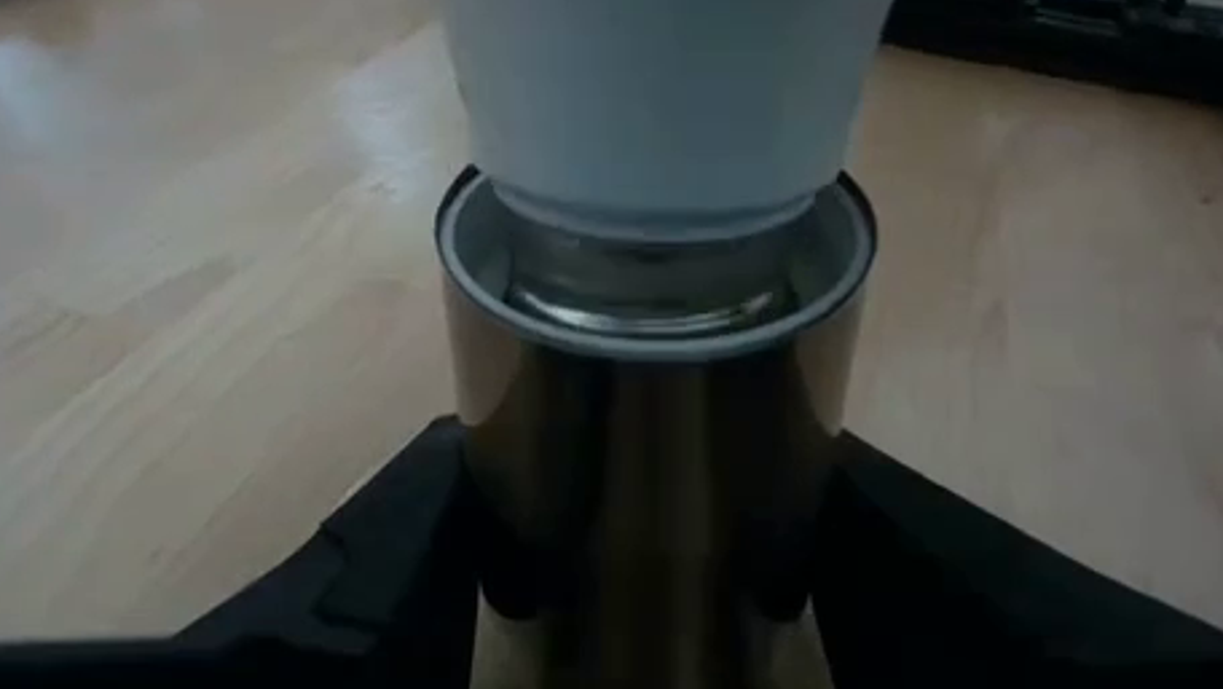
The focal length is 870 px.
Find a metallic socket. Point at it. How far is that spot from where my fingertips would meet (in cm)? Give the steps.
Where the fingertips would meet: pixel (645, 460), depth ≈ 11.0 cm
Metallic socket: pixel (655, 427), depth ≈ 7.3 cm
Ahead = object depth − fingertip depth = 7.3 − 11.0 = -3.7 cm
Right of the fingertips ≈ -0.3 cm
Down from the fingertips ≈ -0.9 cm
Straight-line distance = √(ahead² + right² + down²) = √((-3.7)² + (-0.3)² + (-0.9)²) = 3.8 cm
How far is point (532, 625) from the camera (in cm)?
9.5
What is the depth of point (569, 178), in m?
0.07
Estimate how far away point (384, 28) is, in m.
0.34
